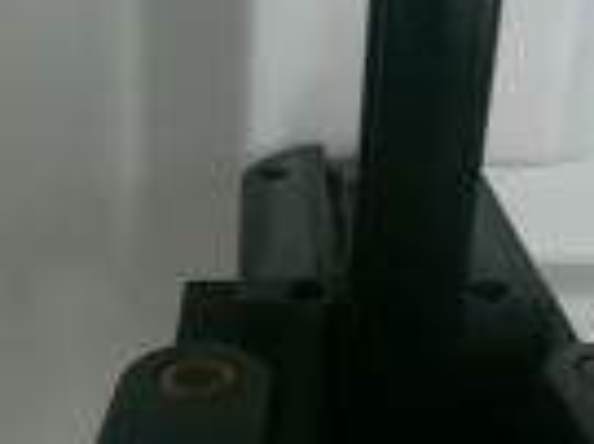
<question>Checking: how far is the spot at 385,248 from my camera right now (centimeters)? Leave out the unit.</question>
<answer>7.9</answer>
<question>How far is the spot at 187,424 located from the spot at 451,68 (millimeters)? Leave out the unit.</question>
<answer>33</answer>
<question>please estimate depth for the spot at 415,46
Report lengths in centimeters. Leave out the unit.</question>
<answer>7.3</answer>
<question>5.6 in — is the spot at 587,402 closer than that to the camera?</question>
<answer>Yes.</answer>
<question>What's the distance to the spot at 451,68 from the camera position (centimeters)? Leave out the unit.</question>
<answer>7.3</answer>
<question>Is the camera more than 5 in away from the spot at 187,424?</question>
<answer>No.</answer>
